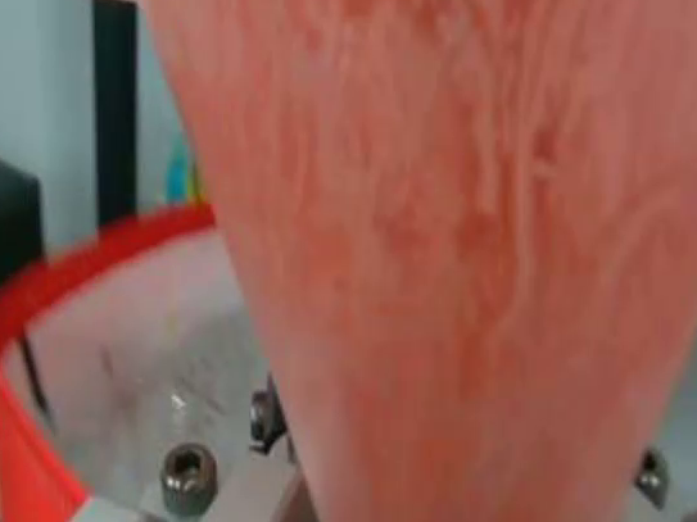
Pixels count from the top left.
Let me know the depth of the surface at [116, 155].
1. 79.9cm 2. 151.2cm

1

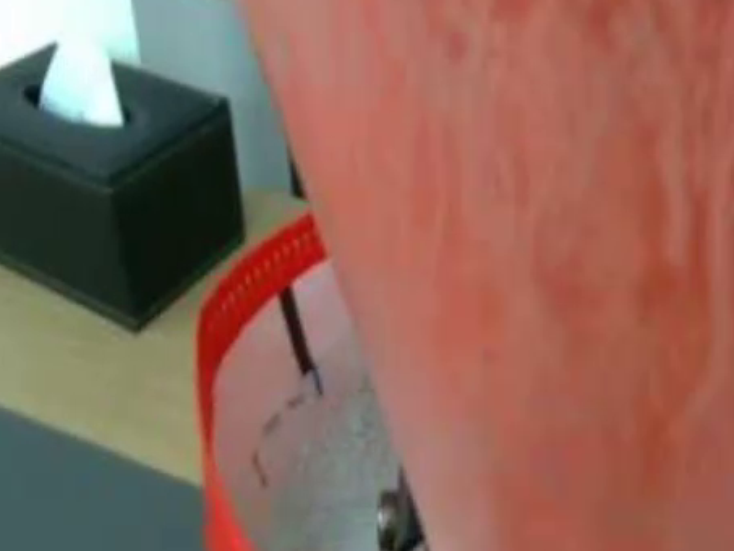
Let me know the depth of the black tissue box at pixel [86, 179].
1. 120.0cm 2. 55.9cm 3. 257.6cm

2

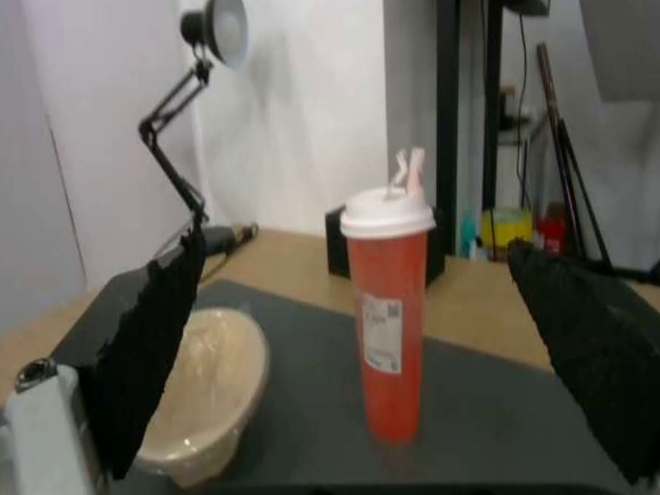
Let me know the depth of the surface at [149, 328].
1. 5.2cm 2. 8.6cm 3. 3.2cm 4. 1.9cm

2

